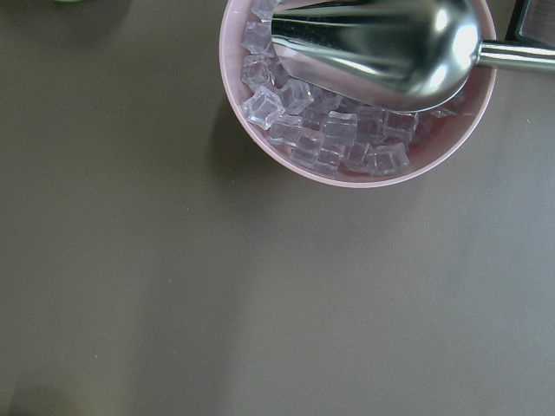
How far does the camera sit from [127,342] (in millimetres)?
366

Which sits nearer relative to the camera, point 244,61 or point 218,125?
point 244,61

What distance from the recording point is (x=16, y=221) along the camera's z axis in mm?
372

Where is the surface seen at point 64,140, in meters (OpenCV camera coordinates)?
(-0.201, -0.062, 0.377)

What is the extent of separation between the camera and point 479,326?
36.8 cm

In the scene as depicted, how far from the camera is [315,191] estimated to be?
0.38 meters

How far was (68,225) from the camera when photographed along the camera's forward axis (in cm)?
37.2

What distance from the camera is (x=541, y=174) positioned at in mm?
378

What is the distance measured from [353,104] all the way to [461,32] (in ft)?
0.29

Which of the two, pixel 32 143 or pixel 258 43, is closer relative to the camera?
pixel 258 43

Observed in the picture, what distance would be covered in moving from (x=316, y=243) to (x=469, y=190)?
0.15 m

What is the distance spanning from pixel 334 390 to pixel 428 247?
0.16 metres

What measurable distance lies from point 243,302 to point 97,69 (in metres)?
0.26

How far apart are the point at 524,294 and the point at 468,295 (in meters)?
0.05

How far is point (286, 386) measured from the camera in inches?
14.33

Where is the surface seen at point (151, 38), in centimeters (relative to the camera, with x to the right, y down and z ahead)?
(-12.2, -16.1, 38.3)

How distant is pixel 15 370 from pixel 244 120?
313 millimetres

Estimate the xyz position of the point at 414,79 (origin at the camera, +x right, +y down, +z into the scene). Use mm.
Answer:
(95, -89, 279)

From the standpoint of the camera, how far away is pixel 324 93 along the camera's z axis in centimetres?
32.0

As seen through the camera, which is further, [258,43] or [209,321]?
[209,321]

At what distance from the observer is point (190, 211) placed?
373 millimetres
